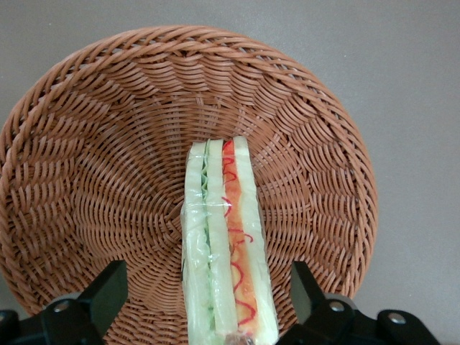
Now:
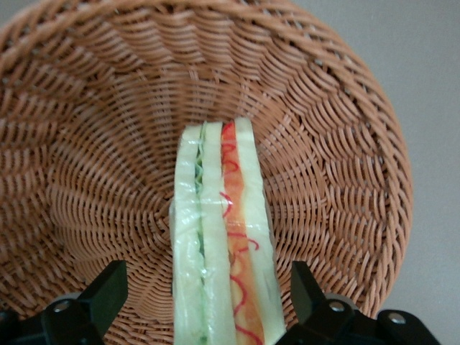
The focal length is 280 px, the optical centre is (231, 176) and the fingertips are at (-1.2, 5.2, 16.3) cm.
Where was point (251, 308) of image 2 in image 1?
[247, 285]
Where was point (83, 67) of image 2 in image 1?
[110, 95]
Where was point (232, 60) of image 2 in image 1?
[231, 90]
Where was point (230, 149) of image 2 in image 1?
[229, 162]
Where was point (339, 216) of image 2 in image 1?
[321, 219]
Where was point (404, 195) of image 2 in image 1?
[370, 201]
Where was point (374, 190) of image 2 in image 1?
[347, 196]
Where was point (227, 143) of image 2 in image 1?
[227, 157]
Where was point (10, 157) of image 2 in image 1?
[46, 167]
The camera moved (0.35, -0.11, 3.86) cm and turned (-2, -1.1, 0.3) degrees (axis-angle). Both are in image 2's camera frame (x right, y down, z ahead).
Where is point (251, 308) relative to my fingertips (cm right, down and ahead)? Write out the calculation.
In image 1: (247, 285)
Lens distortion: small
Without the rotation = (247, 285) rotated by (2, 1.1, -0.3) degrees = (253, 274)
Disparity in y = 274 - 308 = -34 px
Pixels from centre = 274 - 176 = 98 px
Depth = (focal length * move down - pixels from centre * move ahead) / disparity = (280 * (-0.11) - 98 * 3.86) / (-34) = (-30.8 - 378.28) / (-34) = -409.08 / (-34) = 12.0 cm
Right of the camera = (x - centre x) * depth / focal length = (251 - 231) * 12.0 / 280 = 0.9 cm
Down from the camera = (y - centre y) * depth / focal length = (308 - 176) * 12.0 / 280 = 5.7 cm
From the fingertips = (right, down, depth) - fingertips = (0.9, 5.7, 12.0) - (-1.2, 5.2, 16.3) = (2.1, 0.5, -4.3) cm
Is that point where the fingertips would close? maybe
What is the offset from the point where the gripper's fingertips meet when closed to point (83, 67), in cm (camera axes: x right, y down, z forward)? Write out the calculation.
In image 1: (110, 95)
Lens distortion: small
Without the rotation = (110, 95) rotated by (2, 1.1, -0.3) degrees = (115, 86)
Disparity in x = 115 - 83 = 32 px
Pixels from centre = 115 - 231 = -116 px
Depth = (focal length * move right - pixels from centre * move ahead) / disparity = (280 * 0.35 - (-116) * 3.86) / 32 = (98 - (-447.76)) / 32 = 545.76 / 32 = 17.1 cm
Right of the camera ≈ -9.2 cm
Down from the camera ≈ -6.7 cm
From the fingertips = (right, down, depth) - fingertips = (-9.2, -6.7, 17.1) - (-1.2, 5.2, 16.3) = (-8.0, -11.9, 0.8) cm
Is that point where the fingertips would close? no
